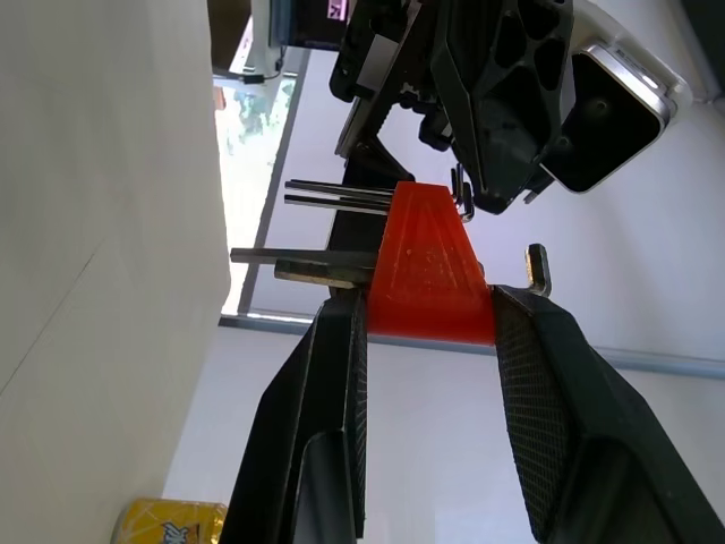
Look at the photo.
which farther the spot at pixel (383, 67) vs the spot at pixel (450, 20):
spot at pixel (383, 67)
which farther the spot at pixel (610, 167) vs the spot at pixel (119, 232):
spot at pixel (119, 232)
which farther the spot at pixel (450, 277) vs the spot at pixel (563, 433):
spot at pixel (450, 277)
the spot at pixel (450, 20) ↔ the spot at pixel (383, 67) distance (centimeters):
4.4
the spot at pixel (314, 189) distance to camera (centimeters):
15.6
